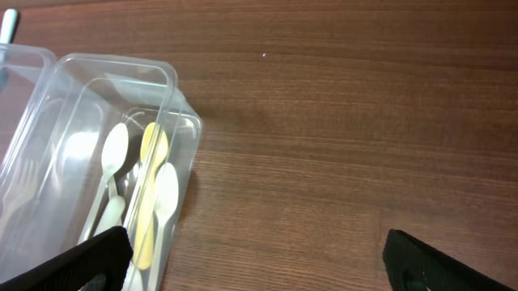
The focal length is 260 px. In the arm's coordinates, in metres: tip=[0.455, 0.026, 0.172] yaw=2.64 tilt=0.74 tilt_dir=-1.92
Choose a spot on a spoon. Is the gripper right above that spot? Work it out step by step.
Spoon: pixel (117, 140)
Spot straight below the gripper: (281, 230)
Error right in the picture ~ -0.187 m
Error up in the picture ~ 0.097 m
Picture right, in the arm's axes = (cos(yaw), sin(yaw)) = (cos(2.64), sin(2.64)) = (-0.877, 0.481)
Picture up, in the arm's axes = (-sin(yaw), cos(yaw)) = (-0.481, -0.877)
Move = error right * picture right + error up * picture up = -0.187 * (-0.877, 0.481) + 0.097 * (-0.481, -0.877) = (0.117, -0.175) m
Target = tip + move = (0.455, 0.026) + (0.117, -0.175) = (0.572, -0.149) m
Length of the move = sqrt(0.117**2 + (-0.175)**2) = 0.211 m
Lined up (within 0.02 m)? 0.211 >= 0.02, so no
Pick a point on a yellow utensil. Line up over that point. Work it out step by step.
Yellow utensil: pixel (142, 250)
Spot straight below the gripper: (281, 230)
Error right in the picture ~ -0.144 m
Error up in the picture ~ -0.023 m
Picture right, in the arm's axes = (cos(yaw), sin(yaw)) = (cos(2.64), sin(2.64)) = (-0.877, 0.481)
Picture up, in the arm's axes = (-sin(yaw), cos(yaw)) = (-0.481, -0.877)
Move = error right * picture right + error up * picture up = -0.144 * (-0.877, 0.481) + (-0.023) * (-0.481, -0.877) = (0.137, -0.049) m
Target = tip + move = (0.455, 0.026) + (0.137, -0.049) = (0.592, -0.023) m
Length of the move = sqrt(0.137**2 + (-0.049)**2) = 0.145 m
Lined up already (within 0.02 m)? 0.145 >= 0.02, so no
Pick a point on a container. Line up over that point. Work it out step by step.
Container: pixel (99, 91)
Spot straight below the gripper: (281, 230)
Error right in the picture ~ -0.201 m
Error up in the picture ~ 0.149 m
Picture right, in the arm's axes = (cos(yaw), sin(yaw)) = (cos(2.64), sin(2.64)) = (-0.877, 0.481)
Picture up, in the arm's axes = (-sin(yaw), cos(yaw)) = (-0.481, -0.877)
Move = error right * picture right + error up * picture up = -0.201 * (-0.877, 0.481) + 0.149 * (-0.481, -0.877) = (0.105, -0.227) m
Target = tip + move = (0.455, 0.026) + (0.105, -0.227) = (0.560, -0.201) m
Length of the move = sqrt(0.105**2 + (-0.227)**2) = 0.250 m
Lined up already (within 0.02 m)? 0.250 >= 0.02, so no
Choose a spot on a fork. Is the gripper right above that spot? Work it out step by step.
Fork: pixel (20, 192)
Spot straight below the gripper: (281, 230)
Error right in the picture ~ -0.249 m
Error up in the picture ~ 0.031 m
Picture right, in the arm's axes = (cos(yaw), sin(yaw)) = (cos(2.64), sin(2.64)) = (-0.877, 0.481)
Picture up, in the arm's axes = (-sin(yaw), cos(yaw)) = (-0.481, -0.877)
Move = error right * picture right + error up * picture up = -0.249 * (-0.877, 0.481) + 0.031 * (-0.481, -0.877) = (0.203, -0.147) m
Target = tip + move = (0.455, 0.026) + (0.203, -0.147) = (0.658, -0.121) m
Length of the move = sqrt(0.203**2 + (-0.147)**2) = 0.251 m
Lined up (within 0.02 m)? 0.251 >= 0.02, so no
